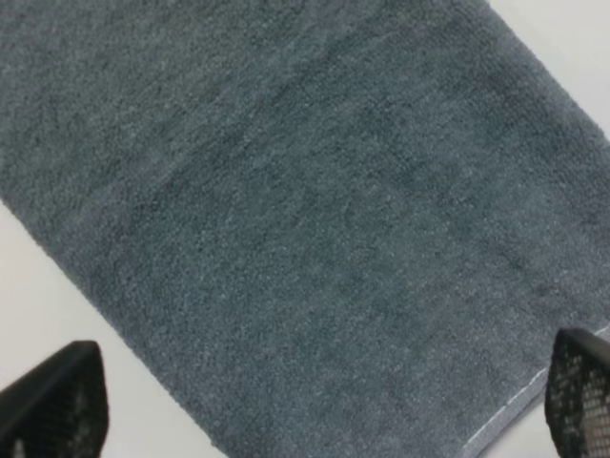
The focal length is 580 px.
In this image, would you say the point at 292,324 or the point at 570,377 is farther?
the point at 292,324

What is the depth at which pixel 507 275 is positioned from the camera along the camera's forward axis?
7.76 inches

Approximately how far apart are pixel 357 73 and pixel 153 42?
0.229ft

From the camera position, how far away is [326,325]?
196 mm

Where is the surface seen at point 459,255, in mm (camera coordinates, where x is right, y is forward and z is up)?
(52, 197, -9)

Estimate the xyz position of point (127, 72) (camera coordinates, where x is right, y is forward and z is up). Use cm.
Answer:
(-6.1, 19.7, 5.3)

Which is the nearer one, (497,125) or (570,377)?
(570,377)

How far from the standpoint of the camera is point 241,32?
0.20 metres

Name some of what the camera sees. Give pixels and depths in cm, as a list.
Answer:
- pale hem (515, 413): 19.6 cm
- towel (305, 200): 19.7 cm

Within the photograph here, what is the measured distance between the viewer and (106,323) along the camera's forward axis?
20.1 cm

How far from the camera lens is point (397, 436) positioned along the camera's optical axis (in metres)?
0.20

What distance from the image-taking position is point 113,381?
0.664 feet

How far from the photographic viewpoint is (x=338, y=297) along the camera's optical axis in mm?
196

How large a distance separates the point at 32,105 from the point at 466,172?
14.7 centimetres

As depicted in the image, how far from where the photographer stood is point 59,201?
197 mm

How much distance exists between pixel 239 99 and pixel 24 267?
0.09 m

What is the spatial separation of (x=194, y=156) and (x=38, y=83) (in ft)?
0.19
